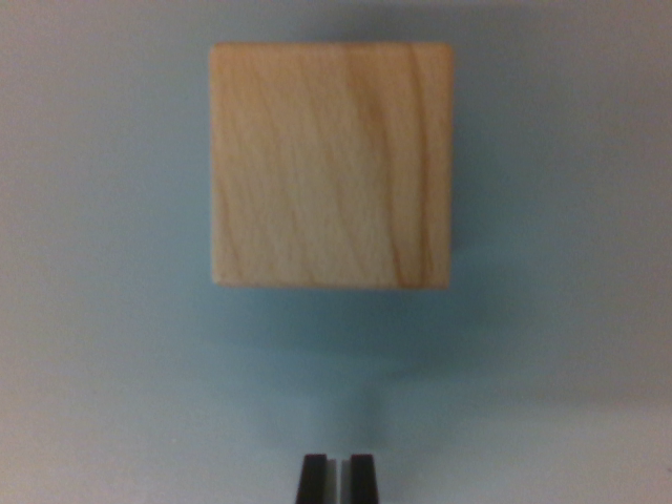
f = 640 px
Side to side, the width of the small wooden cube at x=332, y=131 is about 4.3 cm.
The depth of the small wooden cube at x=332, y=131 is 11.5 cm.
